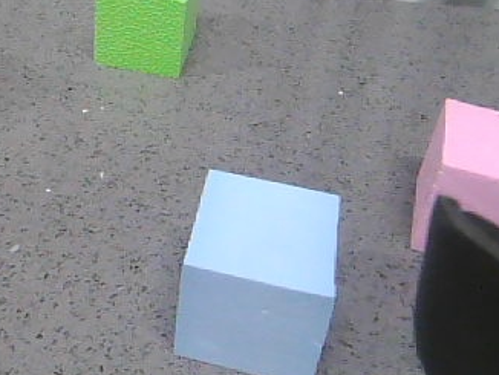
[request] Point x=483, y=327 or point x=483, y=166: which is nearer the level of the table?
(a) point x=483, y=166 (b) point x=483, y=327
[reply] a
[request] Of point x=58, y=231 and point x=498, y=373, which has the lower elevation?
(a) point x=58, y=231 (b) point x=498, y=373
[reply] a
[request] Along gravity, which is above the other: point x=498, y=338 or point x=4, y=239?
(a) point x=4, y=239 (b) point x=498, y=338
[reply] b
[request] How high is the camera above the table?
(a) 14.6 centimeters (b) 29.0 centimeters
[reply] b
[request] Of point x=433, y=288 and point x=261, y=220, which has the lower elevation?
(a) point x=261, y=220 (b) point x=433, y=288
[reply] a
